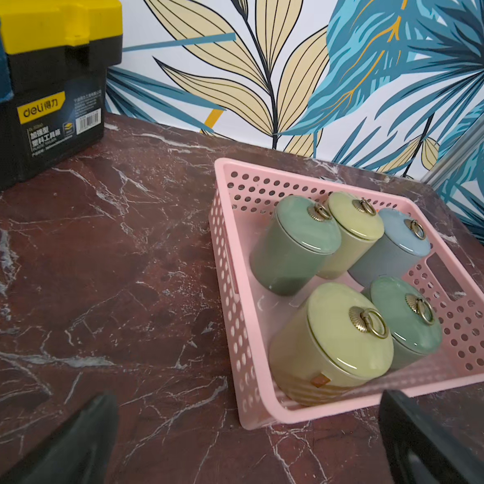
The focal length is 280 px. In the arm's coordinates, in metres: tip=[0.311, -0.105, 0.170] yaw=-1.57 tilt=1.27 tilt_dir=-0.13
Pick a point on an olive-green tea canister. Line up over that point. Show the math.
Olive-green tea canister: at (331, 348)
Going straight down, the gripper lands at: (163, 472)
Error right in the image: about 0.097 m
Error up in the image: about 0.064 m
Image right, in the arm's axes = (cos(yaw), sin(yaw)) = (cos(-1.57), sin(-1.57)) = (0.001, -1.000)
Image up, in the arm's axes = (-sin(yaw), cos(yaw)) = (1.000, 0.001)
Move = error right * image right + error up * image up = 0.097 * (0.001, -1.000) + 0.064 * (1.000, 0.001) = (0.064, -0.097) m
Goal = tip + move = (0.311, -0.105) + (0.064, -0.097) = (0.375, -0.202) m
Distance to move = sqrt(0.064^2 + (-0.097)^2) = 0.116 m
Lined up to begin with (within 0.02 m)? 0.116 >= 0.02, so no
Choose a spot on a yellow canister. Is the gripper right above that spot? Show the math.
Yellow canister: at (356, 217)
Going straight down, the gripper lands at: (163, 472)
Error right in the image: about 0.164 m
Error up in the image: about 0.224 m
Image right, in the arm's axes = (cos(yaw), sin(yaw)) = (cos(-1.57), sin(-1.57)) = (0.001, -1.000)
Image up, in the arm's axes = (-sin(yaw), cos(yaw)) = (1.000, 0.001)
Move = error right * image right + error up * image up = 0.164 * (0.001, -1.000) + 0.224 * (1.000, 0.001) = (0.224, -0.164) m
Goal = tip + move = (0.311, -0.105) + (0.224, -0.164) = (0.535, -0.269) m
Distance to move = sqrt(0.224^2 + (-0.164)^2) = 0.278 m
Lined up (within 0.02 m)? 0.278 >= 0.02, so no
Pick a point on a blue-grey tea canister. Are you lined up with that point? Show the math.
Blue-grey tea canister: at (403, 245)
Going straight down, the gripper lands at: (163, 472)
Error right in the image: about 0.238 m
Error up in the image: about 0.213 m
Image right, in the arm's axes = (cos(yaw), sin(yaw)) = (cos(-1.57), sin(-1.57)) = (0.001, -1.000)
Image up, in the arm's axes = (-sin(yaw), cos(yaw)) = (1.000, 0.001)
Move = error right * image right + error up * image up = 0.238 * (0.001, -1.000) + 0.213 * (1.000, 0.001) = (0.213, -0.238) m
Goal = tip + move = (0.311, -0.105) + (0.213, -0.238) = (0.524, -0.343) m
Distance to move = sqrt(0.213^2 + (-0.238)^2) = 0.319 m
Lined up (within 0.02 m)? 0.319 >= 0.02, so no
